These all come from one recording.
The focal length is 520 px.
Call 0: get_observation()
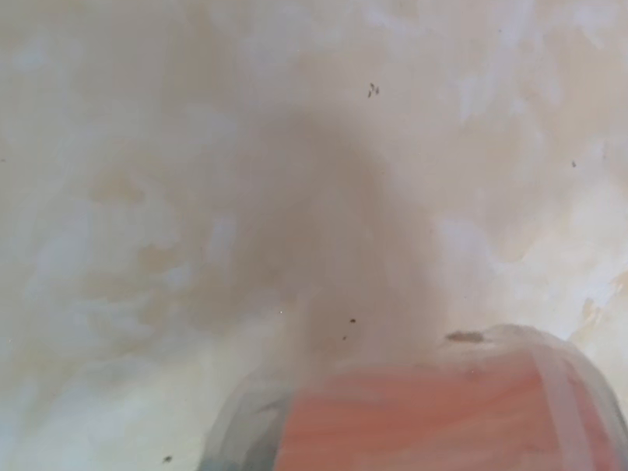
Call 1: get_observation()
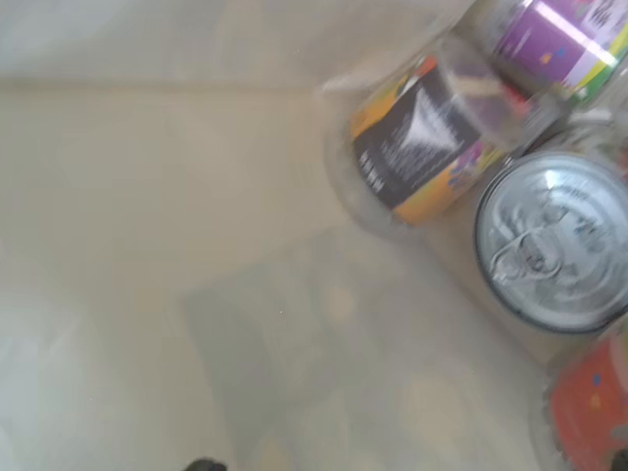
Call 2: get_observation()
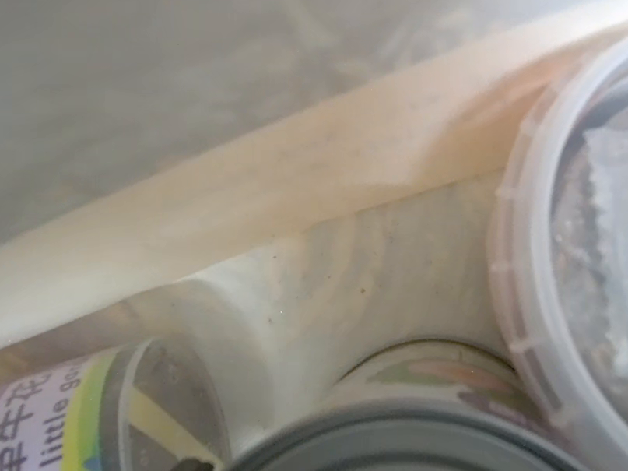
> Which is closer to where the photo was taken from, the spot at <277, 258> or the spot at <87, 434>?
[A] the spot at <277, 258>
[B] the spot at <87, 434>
[B]
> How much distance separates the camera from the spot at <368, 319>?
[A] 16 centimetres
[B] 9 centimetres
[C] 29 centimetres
[A]
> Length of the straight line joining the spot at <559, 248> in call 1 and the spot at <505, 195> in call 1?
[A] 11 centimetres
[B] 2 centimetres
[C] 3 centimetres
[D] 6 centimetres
[C]
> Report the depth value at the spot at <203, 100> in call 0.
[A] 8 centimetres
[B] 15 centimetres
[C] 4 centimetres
[B]
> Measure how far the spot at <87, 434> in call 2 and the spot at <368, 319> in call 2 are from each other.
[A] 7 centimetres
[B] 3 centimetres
[A]
